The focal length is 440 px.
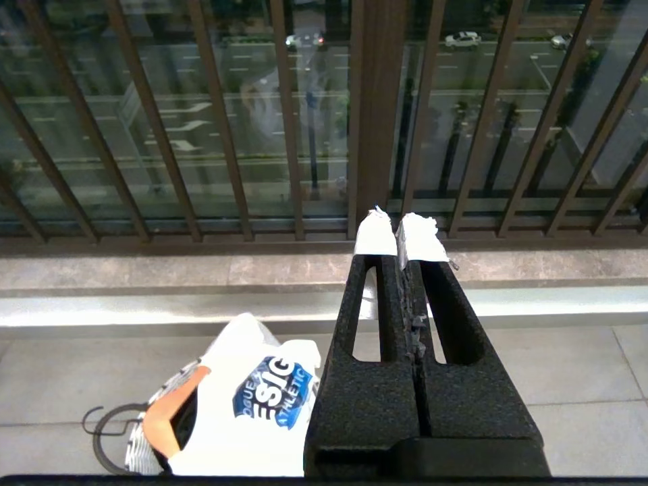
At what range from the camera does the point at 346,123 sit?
90.7cm

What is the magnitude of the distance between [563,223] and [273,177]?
0.742 m

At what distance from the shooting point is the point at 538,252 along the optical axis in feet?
3.674

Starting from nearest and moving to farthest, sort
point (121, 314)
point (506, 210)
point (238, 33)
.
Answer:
point (238, 33), point (506, 210), point (121, 314)

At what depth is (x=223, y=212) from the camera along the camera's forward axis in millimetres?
1116

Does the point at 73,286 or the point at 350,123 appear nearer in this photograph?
the point at 350,123

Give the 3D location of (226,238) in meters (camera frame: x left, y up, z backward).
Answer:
(0.245, 0.014, -1.142)

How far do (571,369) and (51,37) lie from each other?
4.697 feet

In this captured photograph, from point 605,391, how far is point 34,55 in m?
1.531

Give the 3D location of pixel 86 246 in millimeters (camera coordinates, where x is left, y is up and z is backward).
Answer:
(596, -8, -1153)

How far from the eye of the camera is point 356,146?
0.897 m

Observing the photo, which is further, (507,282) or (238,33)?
(507,282)

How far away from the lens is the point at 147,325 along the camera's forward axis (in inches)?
51.23

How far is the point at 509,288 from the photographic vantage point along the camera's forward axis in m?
1.106

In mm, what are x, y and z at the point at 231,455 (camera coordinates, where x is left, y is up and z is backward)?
(156, -362, -763)

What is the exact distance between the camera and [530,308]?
1226 mm

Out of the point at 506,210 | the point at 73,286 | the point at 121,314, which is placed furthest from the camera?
the point at 121,314

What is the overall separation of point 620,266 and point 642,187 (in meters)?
0.208

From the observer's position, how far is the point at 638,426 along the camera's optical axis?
1105mm

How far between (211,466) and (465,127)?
0.799 metres

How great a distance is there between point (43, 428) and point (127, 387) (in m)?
0.213

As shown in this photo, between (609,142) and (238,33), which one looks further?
(609,142)

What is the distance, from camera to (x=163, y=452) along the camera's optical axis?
0.785 meters
